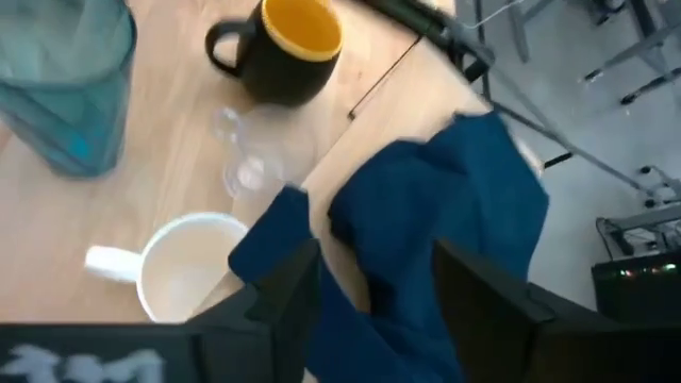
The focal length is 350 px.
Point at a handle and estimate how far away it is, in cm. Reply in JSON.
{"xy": [112, 262], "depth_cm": 22.3}
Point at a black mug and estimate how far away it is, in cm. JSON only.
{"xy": [289, 33], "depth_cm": 32.5}
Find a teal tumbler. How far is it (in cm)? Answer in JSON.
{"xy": [67, 37], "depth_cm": 18.5}
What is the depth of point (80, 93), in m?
0.183
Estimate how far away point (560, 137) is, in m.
2.438
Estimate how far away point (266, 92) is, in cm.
35.7
